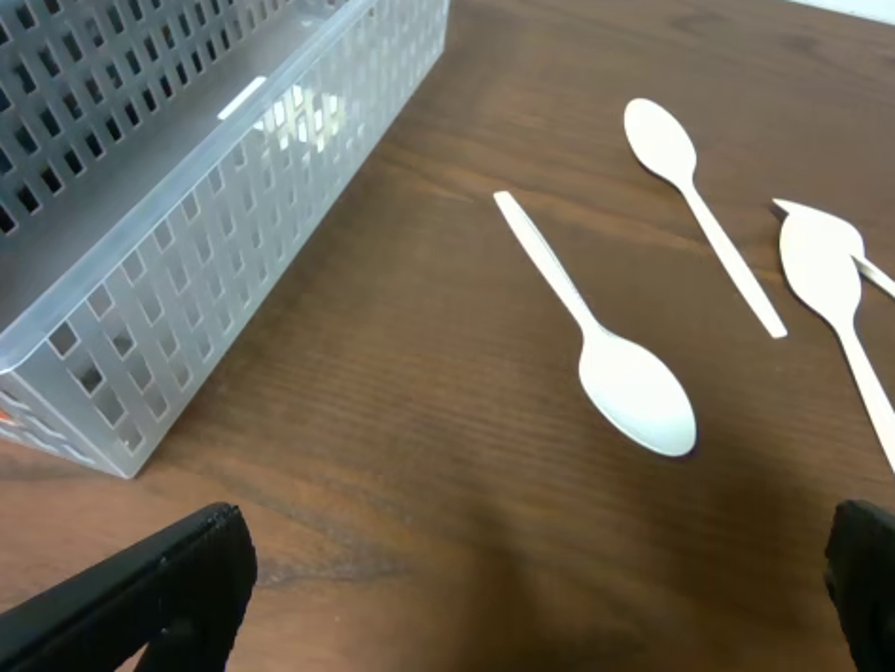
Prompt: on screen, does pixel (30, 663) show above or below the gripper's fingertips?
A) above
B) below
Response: B)

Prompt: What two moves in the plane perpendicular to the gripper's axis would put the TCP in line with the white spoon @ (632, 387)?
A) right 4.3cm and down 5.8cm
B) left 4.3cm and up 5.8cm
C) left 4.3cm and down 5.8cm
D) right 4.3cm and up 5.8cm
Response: A)

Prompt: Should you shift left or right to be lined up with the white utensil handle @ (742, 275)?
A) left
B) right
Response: B)

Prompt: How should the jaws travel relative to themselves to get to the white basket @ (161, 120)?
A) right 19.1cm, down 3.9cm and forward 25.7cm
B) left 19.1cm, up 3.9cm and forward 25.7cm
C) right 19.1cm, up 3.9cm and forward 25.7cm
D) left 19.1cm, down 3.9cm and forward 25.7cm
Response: B)

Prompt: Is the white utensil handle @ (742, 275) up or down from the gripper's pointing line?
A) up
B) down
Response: B)

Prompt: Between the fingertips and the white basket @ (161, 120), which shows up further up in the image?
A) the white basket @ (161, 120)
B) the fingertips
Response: A)

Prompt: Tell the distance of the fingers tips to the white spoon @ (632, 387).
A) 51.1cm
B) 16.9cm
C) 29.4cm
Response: B)

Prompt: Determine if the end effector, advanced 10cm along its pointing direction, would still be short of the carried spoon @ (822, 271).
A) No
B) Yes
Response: B)

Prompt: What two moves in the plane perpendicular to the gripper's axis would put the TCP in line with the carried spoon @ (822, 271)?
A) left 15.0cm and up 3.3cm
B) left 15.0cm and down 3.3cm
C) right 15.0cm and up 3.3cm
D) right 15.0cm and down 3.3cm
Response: D)

